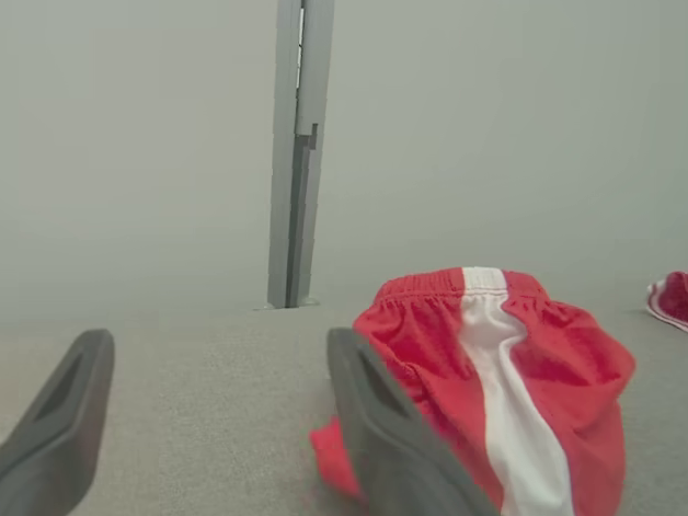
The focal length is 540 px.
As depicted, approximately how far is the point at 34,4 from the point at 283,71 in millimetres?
301

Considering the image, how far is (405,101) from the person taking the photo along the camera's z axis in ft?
2.575

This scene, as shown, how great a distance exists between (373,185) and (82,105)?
408mm

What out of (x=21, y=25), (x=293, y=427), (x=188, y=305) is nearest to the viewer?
(x=293, y=427)

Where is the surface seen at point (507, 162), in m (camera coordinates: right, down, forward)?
(0.237, -0.138, 0.878)

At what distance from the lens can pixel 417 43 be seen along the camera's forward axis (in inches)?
30.07

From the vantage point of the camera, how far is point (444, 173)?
0.844 m

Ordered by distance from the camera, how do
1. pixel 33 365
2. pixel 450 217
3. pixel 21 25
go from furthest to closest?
pixel 450 217 > pixel 21 25 > pixel 33 365

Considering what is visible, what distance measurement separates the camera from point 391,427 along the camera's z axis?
82mm

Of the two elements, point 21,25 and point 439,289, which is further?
point 21,25

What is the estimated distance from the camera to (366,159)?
0.792m

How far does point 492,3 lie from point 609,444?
66.3cm

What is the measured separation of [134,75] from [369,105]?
1.028 feet

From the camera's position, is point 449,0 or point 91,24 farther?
point 449,0

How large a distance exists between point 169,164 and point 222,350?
354mm

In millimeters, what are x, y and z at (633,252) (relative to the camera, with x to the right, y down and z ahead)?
(487, -5, 1033)

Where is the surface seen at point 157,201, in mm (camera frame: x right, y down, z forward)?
(-242, -76, 683)

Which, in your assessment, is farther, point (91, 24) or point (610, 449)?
point (91, 24)

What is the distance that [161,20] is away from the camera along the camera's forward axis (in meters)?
0.622

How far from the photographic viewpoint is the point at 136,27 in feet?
2.009

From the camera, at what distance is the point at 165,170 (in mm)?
677

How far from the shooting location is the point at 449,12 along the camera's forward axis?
76.7 cm

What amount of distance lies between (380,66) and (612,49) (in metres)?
0.357
